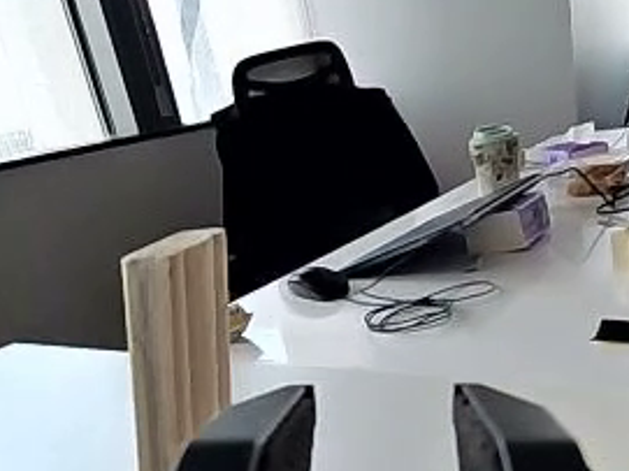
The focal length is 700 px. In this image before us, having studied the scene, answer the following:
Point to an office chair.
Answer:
(309, 145)

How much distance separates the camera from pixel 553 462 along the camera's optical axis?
66 millimetres

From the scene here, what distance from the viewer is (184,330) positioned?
19.8 cm

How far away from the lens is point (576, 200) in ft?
3.574

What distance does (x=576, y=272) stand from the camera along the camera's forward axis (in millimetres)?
766

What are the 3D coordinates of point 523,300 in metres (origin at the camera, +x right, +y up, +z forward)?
(0.217, -0.065, 0.716)

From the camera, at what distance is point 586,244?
0.855m

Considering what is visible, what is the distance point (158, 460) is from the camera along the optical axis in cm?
19.8

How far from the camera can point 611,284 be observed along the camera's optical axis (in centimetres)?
70.2

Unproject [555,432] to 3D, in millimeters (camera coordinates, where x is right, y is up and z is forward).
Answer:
(26, -21, 72)

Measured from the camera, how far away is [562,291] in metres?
0.719
